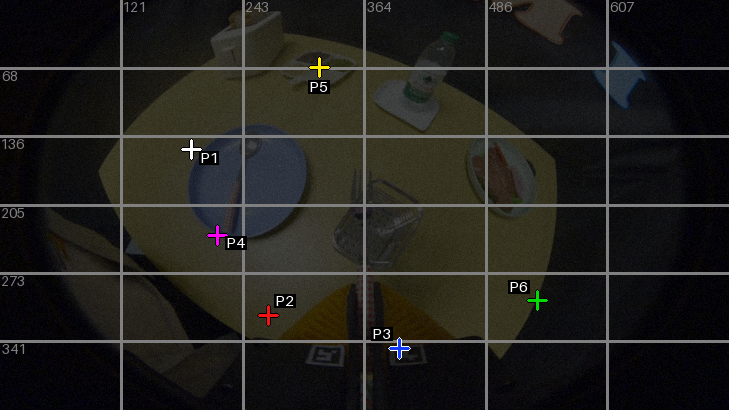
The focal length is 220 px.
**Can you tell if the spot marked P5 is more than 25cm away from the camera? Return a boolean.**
True

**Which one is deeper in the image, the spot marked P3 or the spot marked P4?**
The spot marked P4

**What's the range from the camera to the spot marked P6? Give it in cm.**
35.0cm

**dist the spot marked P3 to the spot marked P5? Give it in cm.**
58.4cm

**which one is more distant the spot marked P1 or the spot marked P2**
The spot marked P1

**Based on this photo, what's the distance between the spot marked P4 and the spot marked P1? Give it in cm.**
22.9cm

